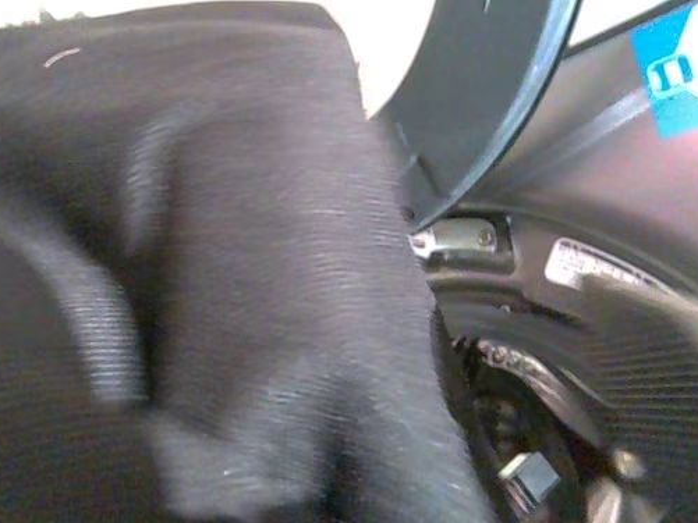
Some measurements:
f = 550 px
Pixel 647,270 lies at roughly 28.0cm from the camera.
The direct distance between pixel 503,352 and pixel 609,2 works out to 19.9cm.
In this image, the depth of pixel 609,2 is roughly 28.2cm.
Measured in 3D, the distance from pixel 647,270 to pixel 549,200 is 6.2cm.
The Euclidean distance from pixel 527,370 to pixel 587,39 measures 18.8cm.
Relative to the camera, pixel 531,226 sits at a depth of 32.0cm.
